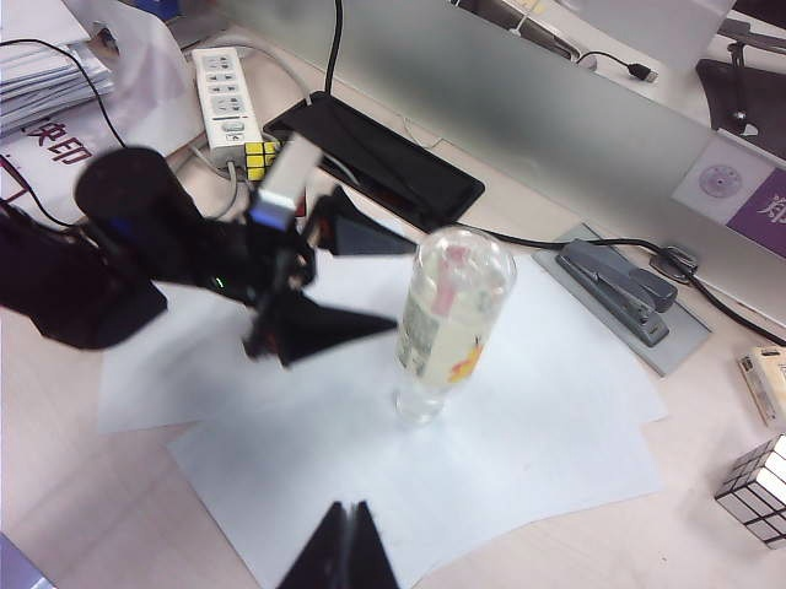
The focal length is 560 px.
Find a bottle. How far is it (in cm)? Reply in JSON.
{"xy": [448, 324], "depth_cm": 33.8}
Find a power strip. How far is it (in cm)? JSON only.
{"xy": [227, 86], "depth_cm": 66.3}
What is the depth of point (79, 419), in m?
0.461
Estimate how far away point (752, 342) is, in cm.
59.4
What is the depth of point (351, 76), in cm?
75.1
